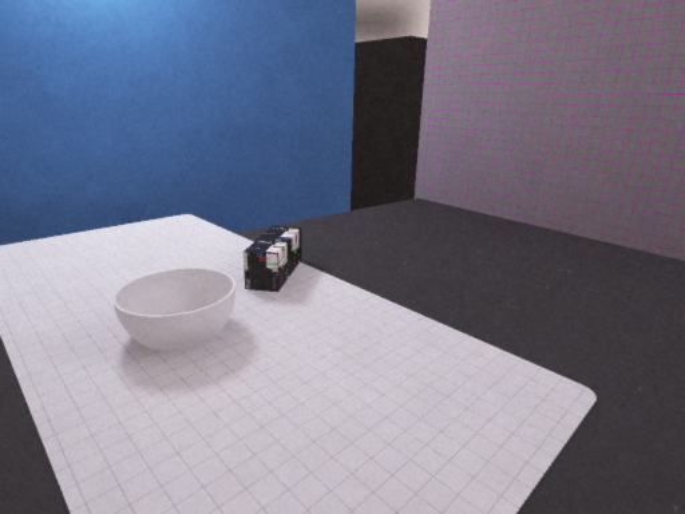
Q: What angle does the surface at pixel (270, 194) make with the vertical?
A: 0 deg
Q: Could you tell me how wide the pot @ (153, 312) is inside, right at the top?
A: 0.099 m
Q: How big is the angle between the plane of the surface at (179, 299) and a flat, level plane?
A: 61 deg
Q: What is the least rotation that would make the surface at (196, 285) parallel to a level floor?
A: 75 deg
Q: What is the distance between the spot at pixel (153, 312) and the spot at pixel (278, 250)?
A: 0.142 m
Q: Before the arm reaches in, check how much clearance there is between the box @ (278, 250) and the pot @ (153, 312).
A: 0.047 m
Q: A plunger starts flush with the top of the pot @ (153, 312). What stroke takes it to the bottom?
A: 0.039 m
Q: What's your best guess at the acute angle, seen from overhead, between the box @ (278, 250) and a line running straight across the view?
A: 81 deg
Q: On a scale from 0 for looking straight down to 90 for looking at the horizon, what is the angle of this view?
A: 69 deg
